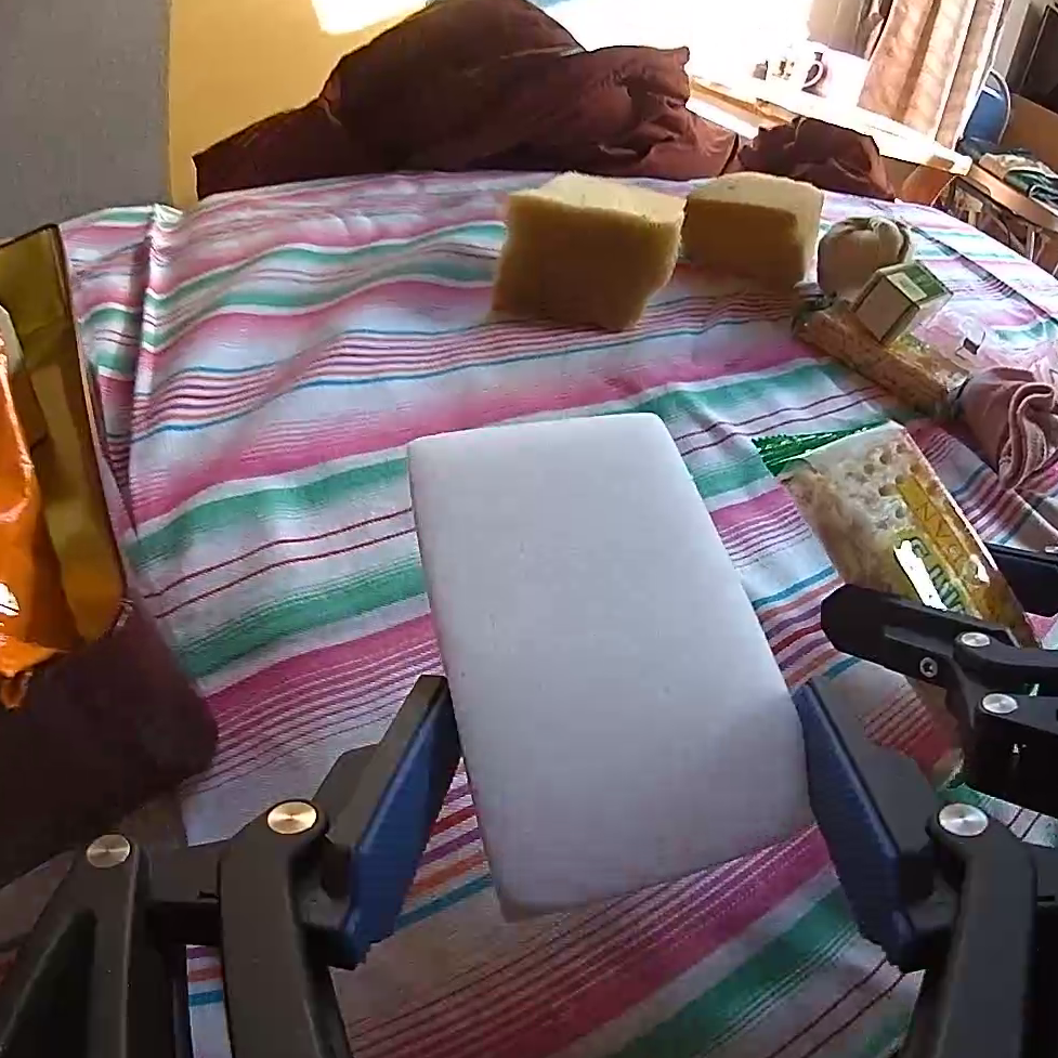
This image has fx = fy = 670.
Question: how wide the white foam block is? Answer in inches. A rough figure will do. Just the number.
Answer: 2

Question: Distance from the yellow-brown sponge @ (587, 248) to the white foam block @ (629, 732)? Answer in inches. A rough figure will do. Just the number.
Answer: 9

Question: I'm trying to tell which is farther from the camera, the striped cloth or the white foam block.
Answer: striped cloth

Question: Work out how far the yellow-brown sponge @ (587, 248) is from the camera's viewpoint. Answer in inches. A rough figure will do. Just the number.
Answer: 11

